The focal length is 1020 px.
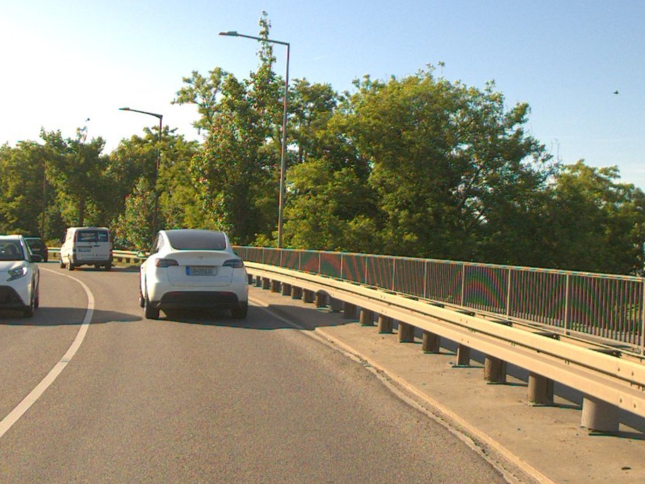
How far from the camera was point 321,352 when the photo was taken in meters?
13.6

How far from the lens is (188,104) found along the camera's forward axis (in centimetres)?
4998

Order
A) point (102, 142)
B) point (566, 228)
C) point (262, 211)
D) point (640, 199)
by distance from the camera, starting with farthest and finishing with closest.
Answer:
1. point (102, 142)
2. point (640, 199)
3. point (262, 211)
4. point (566, 228)

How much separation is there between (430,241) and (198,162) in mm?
11916

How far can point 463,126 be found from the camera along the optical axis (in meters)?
41.9

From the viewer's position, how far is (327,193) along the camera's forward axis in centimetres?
3939

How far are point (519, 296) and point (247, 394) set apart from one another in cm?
879

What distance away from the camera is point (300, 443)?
7.70m

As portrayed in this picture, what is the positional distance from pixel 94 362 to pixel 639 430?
275 inches

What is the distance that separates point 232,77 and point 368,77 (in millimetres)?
7307

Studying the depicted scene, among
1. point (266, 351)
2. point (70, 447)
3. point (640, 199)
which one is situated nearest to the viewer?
point (70, 447)

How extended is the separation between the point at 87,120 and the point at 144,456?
60.6 meters

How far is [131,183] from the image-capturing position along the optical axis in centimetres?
7835

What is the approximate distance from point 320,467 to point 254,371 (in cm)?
481

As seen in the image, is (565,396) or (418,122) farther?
(418,122)

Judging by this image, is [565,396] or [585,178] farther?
[585,178]

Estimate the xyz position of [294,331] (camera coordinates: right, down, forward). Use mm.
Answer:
(-452, 1373, 16401)

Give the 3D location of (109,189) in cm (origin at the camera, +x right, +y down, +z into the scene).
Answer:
(-1370, -321, 6484)

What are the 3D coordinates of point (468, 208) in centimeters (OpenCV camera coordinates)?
(611, -133, 4277)

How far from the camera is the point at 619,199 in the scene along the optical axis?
54.8m

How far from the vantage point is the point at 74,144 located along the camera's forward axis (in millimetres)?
65055

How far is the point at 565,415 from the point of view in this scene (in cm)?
849

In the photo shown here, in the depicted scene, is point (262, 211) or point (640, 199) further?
point (640, 199)
